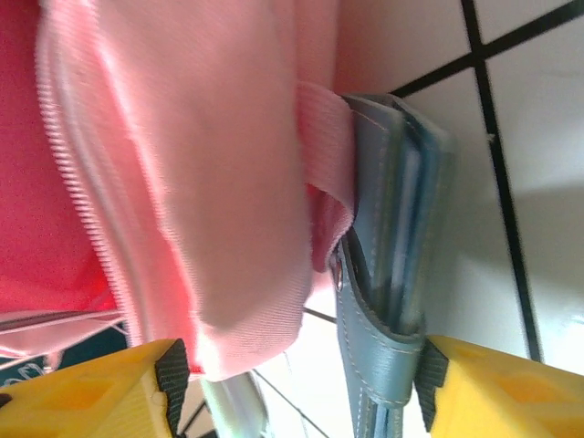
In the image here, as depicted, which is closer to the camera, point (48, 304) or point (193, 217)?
point (193, 217)

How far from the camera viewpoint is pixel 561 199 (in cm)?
8.7

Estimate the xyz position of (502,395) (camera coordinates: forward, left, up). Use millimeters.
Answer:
(62, -37, -30)

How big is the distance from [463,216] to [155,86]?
3.73 inches

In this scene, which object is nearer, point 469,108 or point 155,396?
point 155,396

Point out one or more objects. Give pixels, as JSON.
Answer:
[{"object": "pink strap", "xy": [328, 182]}, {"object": "blue-grey case", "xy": [392, 275]}]

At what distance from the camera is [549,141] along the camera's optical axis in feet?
0.283

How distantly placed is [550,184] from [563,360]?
4.8 centimetres

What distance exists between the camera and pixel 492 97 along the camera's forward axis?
9.5 centimetres

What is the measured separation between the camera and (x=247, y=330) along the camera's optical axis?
0.121 meters

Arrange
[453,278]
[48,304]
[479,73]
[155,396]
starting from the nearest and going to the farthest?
[155,396] → [479,73] → [453,278] → [48,304]

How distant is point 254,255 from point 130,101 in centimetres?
5.3

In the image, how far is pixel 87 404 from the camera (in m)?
0.068

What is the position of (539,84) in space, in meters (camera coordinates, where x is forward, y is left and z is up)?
(0.085, -0.059, 0.033)

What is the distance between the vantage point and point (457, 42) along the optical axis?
0.099 meters

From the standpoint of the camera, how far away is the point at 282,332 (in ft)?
0.435

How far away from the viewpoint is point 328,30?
114mm

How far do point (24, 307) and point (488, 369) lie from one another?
8.72 inches
